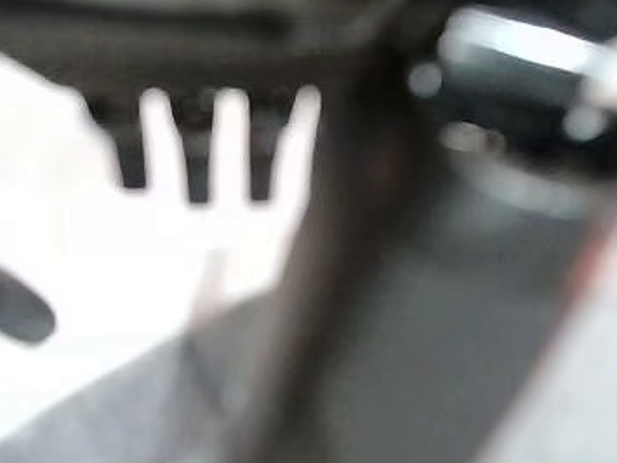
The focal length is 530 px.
Prompt: What's the depth to the point at x=84, y=33? Use inches. Number only.
Response: 2

Prompt: What's the depth to the point at x=242, y=425? Use inches. Number only.
Response: 4

Prompt: What's the depth to the point at x=120, y=383? Use inches. Number only.
Response: 21

Prompt: What's the depth to the point at x=70, y=352? Use inches. Number only.
Response: 21

Prompt: What's the depth to the point at x=497, y=117? Use inches. Number only.
Response: 2

Prompt: What's the depth to the point at x=470, y=441? Use inches. Number only.
Response: 3

